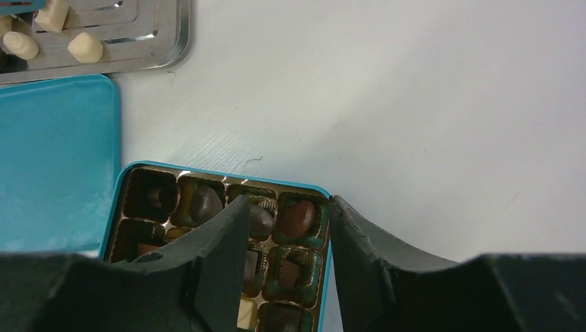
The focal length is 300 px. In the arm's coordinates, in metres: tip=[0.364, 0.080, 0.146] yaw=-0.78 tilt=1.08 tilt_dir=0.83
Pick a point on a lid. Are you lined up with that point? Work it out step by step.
Lid: pixel (59, 113)
Where the gripper would land if lowered vertically: (298, 210)
Offset right in the image ≈ -0.264 m
Offset up in the image ≈ 0.106 m
Image right, in the arm's axes = (cos(yaw), sin(yaw)) = (cos(-0.78), sin(-0.78)) = (0.711, -0.703)
Image up, in the arm's axes = (-sin(yaw), cos(yaw)) = (0.703, 0.711)
Move = offset right * image right + offset up * image up = -0.264 * (0.711, -0.703) + 0.106 * (0.703, 0.711) = (-0.113, 0.261) m
Target = tip + move = (0.364, 0.080) + (-0.113, 0.261) = (0.251, 0.341) m
Distance to move = sqrt((-0.113)^2 + 0.261^2) = 0.284 m
Lined up (within 0.02 m)? 0.284 >= 0.02, so no
